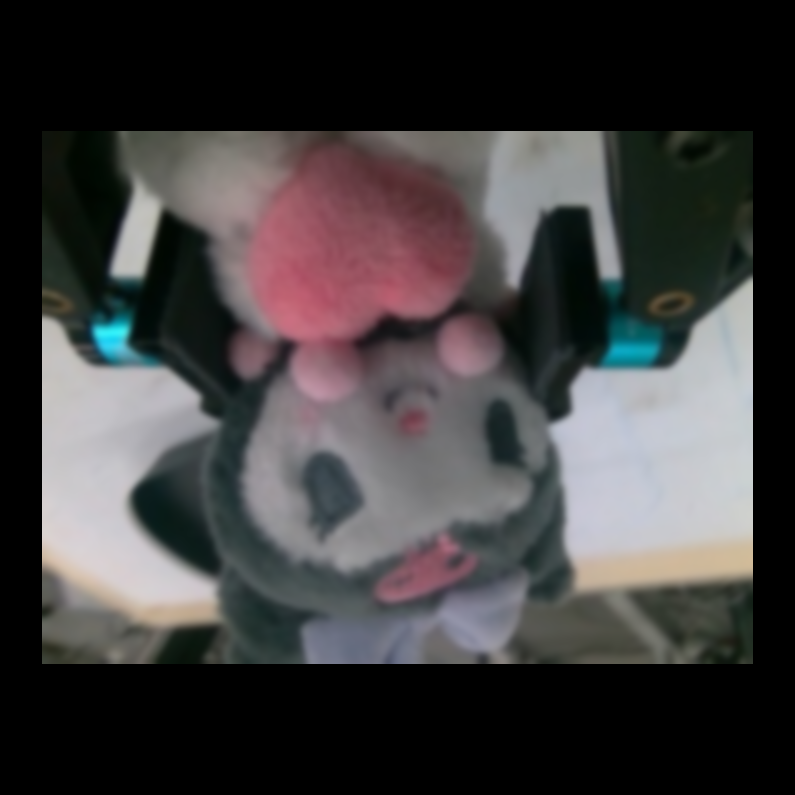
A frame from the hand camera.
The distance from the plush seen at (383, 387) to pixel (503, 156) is 13.8 centimeters.
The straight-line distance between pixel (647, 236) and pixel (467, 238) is 2.6 centimeters.
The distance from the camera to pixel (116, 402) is 34.6 centimeters.
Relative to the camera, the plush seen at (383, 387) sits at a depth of 8.4 centimeters.
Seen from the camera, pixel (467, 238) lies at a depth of 7.2 centimeters.
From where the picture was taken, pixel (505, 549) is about 9.1 centimeters away.
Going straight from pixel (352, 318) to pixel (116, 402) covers 32.9 centimeters.
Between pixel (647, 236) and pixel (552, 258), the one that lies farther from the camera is pixel (552, 258).
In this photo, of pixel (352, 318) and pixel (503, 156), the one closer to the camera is pixel (352, 318).
